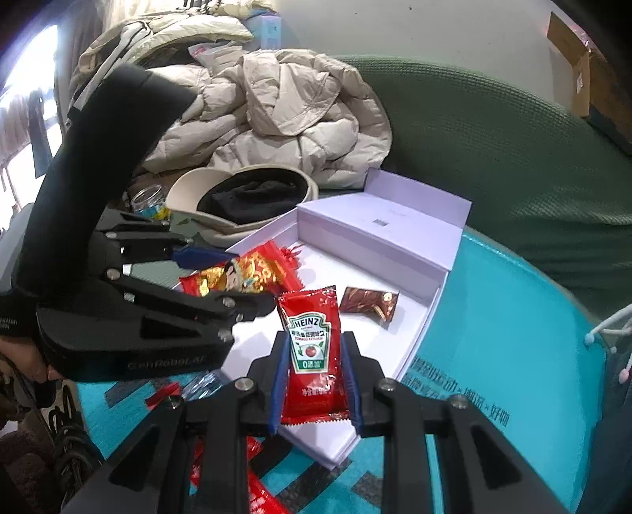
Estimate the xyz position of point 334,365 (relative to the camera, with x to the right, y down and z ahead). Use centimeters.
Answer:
(1.1, 4.5, 11.4)

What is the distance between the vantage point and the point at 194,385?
203 millimetres

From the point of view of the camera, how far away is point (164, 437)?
4.9 cm

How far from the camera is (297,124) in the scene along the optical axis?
1.455 feet

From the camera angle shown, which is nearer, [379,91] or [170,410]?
[170,410]

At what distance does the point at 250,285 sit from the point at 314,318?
5.4 centimetres

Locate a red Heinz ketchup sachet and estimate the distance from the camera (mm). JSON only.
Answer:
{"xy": [312, 348], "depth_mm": 119}

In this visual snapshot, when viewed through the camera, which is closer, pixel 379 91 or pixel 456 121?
pixel 456 121

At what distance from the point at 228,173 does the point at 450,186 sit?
0.450 m

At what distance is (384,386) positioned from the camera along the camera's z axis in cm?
7.6

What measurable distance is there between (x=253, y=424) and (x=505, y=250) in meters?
0.496

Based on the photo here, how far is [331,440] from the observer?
0.131 metres

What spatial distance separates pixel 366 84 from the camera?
1.329 ft

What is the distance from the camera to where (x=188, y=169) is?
19.24 inches

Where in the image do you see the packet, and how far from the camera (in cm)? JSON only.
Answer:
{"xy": [241, 273], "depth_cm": 16.2}

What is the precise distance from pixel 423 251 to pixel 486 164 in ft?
0.928

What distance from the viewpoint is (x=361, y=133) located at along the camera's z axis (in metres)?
0.478

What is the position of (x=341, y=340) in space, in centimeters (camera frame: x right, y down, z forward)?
(1.4, 3.3, 11.7)

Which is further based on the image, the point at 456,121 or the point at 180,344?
the point at 456,121
